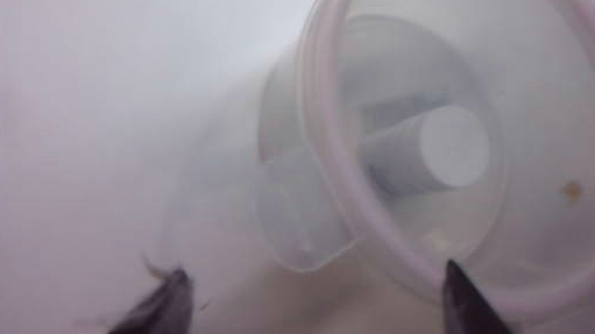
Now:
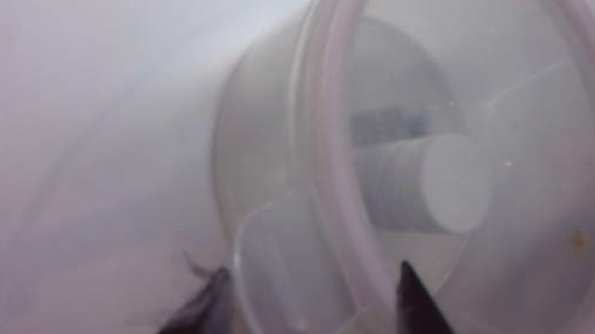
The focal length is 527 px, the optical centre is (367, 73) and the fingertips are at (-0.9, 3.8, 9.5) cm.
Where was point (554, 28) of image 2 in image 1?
[550, 6]
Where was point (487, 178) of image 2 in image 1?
[484, 141]
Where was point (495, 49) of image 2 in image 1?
[503, 32]
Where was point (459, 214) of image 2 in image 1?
[460, 172]
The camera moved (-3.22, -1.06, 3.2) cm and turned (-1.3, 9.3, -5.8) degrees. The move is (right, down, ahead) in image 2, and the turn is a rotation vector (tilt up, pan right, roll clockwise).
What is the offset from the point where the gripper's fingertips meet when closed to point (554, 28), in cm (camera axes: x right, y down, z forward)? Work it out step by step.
In image 1: (550, 6)
Lens distortion: small
With the camera's turn undone = (550, 6) rotated by (1.3, -9.3, 5.8) degrees = (465, 11)
Shift in x = 465 - 554 = -89 px
Pixels from centre = 465 - 367 = 98 px
Depth = (focal length × move right - pixels from centre × move ahead) / shift = (527 × (-3.22) - 98 × 3.2) / (-89) = (-1696.94 - 313.6) / (-89) = -2010.54 / (-89) = 22.6 cm
Right of the camera = (x - centre x) × depth / focal length = (554 - 367) × 22.6 / 527 = 8.0 cm
Down from the camera = (y - centre y) × depth / focal length = (28 - 73) × 22.6 / 527 = -1.9 cm
From the fingertips = (right, down, depth) - fingertips = (8.0, -1.9, 22.6) - (-0.9, 3.8, 9.5) = (8.9, -5.7, 13.1) cm
Would the fingertips close on that exact spot? no
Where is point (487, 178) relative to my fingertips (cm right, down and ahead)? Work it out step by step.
In image 1: (484, 141)
Lens distortion: small
With the camera's turn undone = (484, 141) rotated by (1.3, -9.3, 5.8) degrees = (390, 134)
Shift in x = 390 - 487 = -97 px
Pixels from centre = 390 - 367 = 23 px
Depth = (focal length × move right - pixels from centre × move ahead) / shift = (527 × (-3.22) - 23 × 3.2) / (-97) = (-1696.94 - 73.6) / (-97) = -1770.54 / (-97) = 18.3 cm
Right of the camera = (x - centre x) × depth / focal length = (487 - 367) × 18.3 / 527 = 4.2 cm
Down from the camera = (y - centre y) × depth / focal length = (178 - 73) × 18.3 / 527 = 3.6 cm
From the fingertips = (right, down, depth) - fingertips = (4.2, 3.6, 18.3) - (-0.9, 3.8, 9.5) = (5.1, -0.2, 8.8) cm
Would the fingertips close on that exact spot? no
